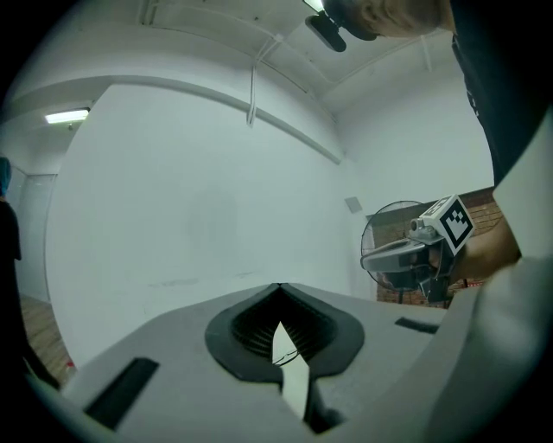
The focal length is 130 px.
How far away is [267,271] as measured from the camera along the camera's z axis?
69.2 cm

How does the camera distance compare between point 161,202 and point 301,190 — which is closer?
point 161,202

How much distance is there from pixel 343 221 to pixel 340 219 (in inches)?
3.48

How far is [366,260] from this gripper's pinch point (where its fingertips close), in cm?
15.5

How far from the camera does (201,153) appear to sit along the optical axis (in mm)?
578

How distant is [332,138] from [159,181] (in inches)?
74.54

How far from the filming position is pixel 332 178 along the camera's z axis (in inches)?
53.80

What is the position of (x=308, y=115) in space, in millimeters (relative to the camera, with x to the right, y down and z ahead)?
(372, -1215, 1251)

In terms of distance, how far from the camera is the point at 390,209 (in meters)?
1.182

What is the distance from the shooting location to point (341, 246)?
4.053ft

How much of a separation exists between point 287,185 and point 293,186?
0.060 meters

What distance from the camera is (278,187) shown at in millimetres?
851

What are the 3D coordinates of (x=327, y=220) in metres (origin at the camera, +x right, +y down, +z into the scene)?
(0.467, -0.001, 1.146)

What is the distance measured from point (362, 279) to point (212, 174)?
5.956 feet

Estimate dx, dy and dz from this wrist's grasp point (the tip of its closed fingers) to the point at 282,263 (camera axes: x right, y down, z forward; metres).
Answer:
(0.024, 0.205, 0.649)

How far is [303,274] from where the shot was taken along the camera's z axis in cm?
85.3

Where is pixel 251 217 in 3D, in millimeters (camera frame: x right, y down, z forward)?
(-138, -15, 691)

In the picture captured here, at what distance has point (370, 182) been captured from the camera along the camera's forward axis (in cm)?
136.0

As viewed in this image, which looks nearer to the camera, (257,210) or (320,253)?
(257,210)

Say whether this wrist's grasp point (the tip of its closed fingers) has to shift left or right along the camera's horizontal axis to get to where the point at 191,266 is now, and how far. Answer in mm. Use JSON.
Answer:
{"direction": "left", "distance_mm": 370}

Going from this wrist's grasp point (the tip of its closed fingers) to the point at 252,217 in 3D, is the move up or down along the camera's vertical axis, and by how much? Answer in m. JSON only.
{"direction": "up", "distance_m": 0.068}

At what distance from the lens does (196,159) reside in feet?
1.832

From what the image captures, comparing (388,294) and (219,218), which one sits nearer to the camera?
(219,218)

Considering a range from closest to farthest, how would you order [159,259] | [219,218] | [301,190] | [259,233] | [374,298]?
[159,259], [219,218], [259,233], [301,190], [374,298]

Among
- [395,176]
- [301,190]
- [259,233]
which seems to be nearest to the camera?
[259,233]

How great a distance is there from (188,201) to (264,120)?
2.809 ft

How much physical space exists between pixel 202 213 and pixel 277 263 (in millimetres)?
486
